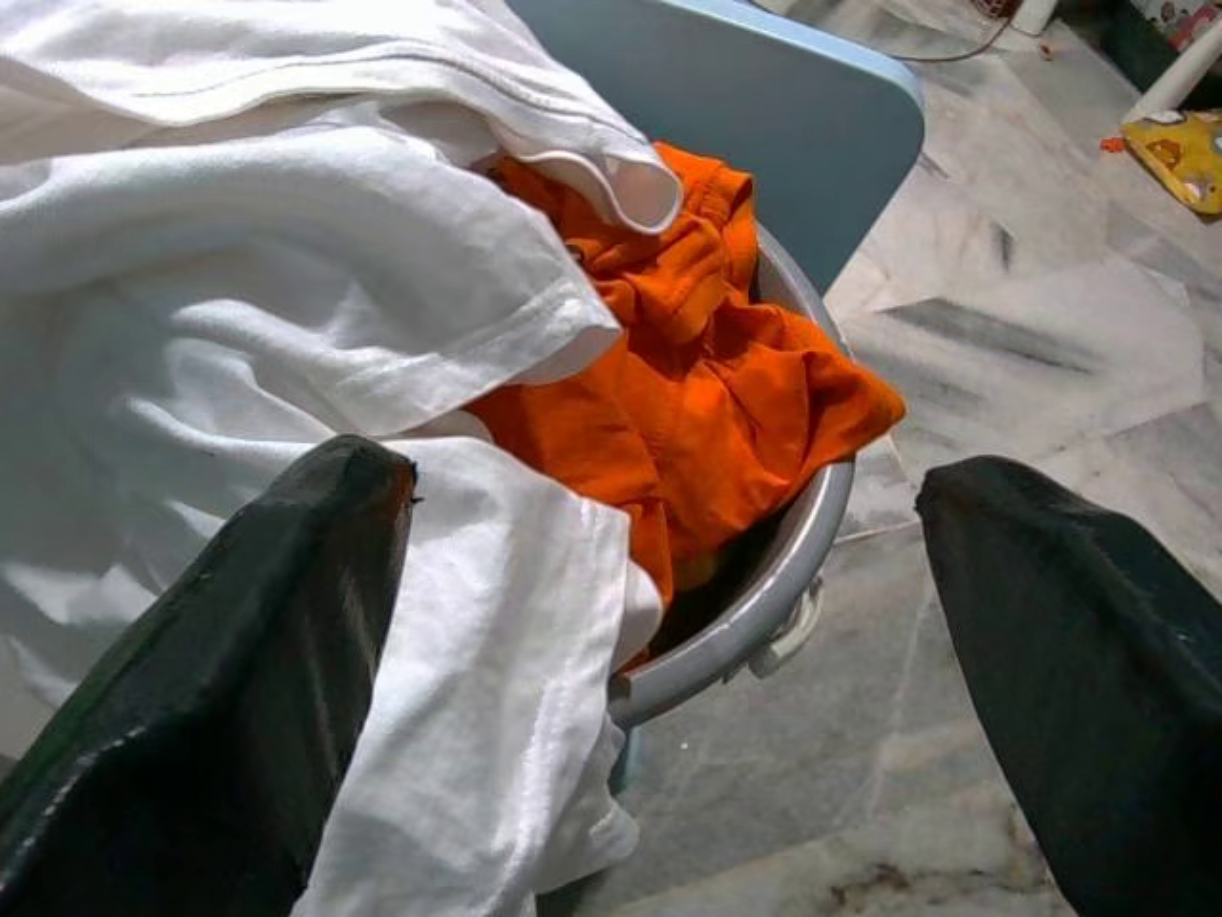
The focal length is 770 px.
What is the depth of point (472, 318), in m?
0.217
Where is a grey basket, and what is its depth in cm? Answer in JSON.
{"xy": [766, 621], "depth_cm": 27.1}
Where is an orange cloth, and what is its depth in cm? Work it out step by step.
Position in the image: (715, 409)
Opposite edges: (506, 160), (778, 507)
Size in pixels = sqrt((778 - 506)^2 + (507 - 160)^2) = 441 px
Actual size: about 17.1 cm
Distance = focal length * actual size / size in pixels = 770 * 17.1 / 441 = 29.9 cm
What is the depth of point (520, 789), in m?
0.191
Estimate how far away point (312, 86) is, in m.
0.221
